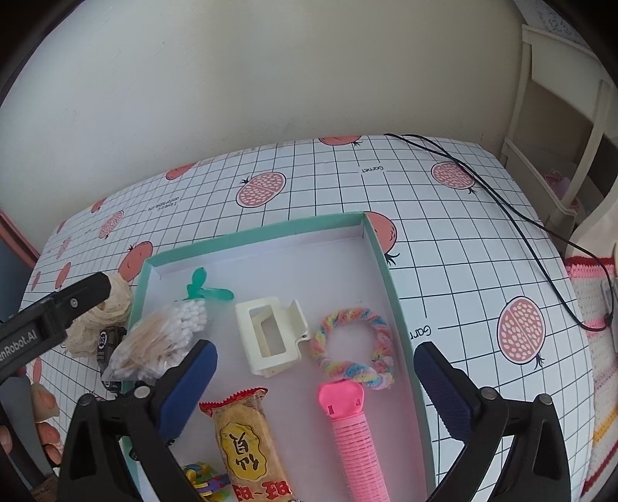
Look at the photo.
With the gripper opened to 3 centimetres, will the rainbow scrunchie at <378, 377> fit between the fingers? no
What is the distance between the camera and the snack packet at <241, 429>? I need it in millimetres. 118 millimetres
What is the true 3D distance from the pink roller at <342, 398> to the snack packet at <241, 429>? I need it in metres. 0.07 metres
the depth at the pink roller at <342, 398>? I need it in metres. 0.12 metres
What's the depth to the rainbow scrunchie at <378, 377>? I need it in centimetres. 12 centimetres
